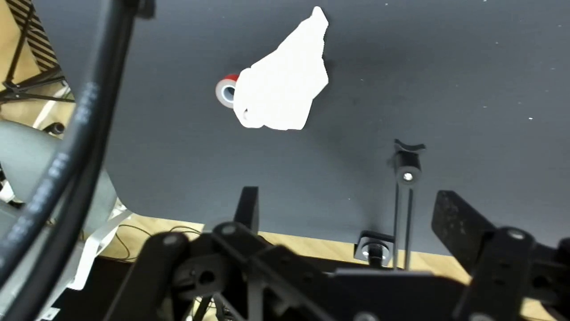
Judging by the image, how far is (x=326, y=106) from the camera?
0.555 metres

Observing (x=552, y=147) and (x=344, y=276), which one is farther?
(x=552, y=147)

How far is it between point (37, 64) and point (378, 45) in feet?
5.355

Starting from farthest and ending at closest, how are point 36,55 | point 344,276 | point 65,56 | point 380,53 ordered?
point 36,55 → point 65,56 → point 380,53 → point 344,276

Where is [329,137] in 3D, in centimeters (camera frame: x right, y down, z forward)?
(7.8, -4.5, 58.7)

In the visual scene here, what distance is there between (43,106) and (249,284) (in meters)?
1.799

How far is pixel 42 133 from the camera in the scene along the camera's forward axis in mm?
1218

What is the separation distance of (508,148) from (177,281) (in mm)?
589

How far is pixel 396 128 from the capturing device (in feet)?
1.809

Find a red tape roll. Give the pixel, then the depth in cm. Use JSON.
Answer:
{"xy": [226, 92], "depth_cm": 56.1}

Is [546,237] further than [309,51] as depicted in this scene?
Yes

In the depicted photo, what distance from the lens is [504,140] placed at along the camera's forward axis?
1.720 ft

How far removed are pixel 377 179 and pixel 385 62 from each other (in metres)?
0.222

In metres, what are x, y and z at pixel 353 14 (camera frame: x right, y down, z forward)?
(0.095, -0.211, 0.465)

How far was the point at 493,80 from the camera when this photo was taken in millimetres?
477

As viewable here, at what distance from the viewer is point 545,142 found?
0.512 meters

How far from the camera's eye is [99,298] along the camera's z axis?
211.5 centimetres

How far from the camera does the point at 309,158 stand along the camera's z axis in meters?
0.623
